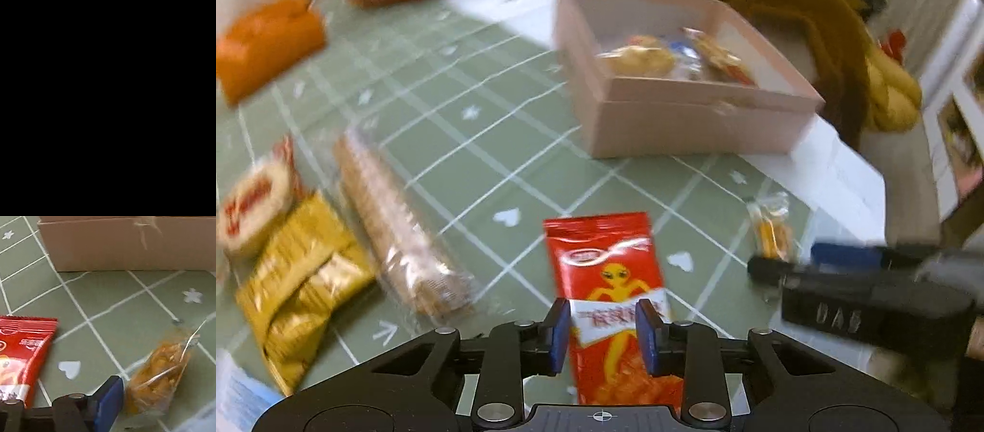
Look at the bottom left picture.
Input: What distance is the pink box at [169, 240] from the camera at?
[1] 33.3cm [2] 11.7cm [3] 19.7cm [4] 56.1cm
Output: [3] 19.7cm
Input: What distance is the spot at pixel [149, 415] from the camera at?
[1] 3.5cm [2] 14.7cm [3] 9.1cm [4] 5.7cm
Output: [2] 14.7cm
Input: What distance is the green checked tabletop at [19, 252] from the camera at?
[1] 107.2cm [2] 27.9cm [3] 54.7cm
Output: [2] 27.9cm
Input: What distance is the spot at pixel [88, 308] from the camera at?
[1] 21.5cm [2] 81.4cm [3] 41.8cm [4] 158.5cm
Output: [1] 21.5cm
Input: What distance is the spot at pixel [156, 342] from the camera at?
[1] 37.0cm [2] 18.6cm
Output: [2] 18.6cm
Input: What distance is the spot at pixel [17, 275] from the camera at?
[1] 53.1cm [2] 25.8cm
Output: [2] 25.8cm
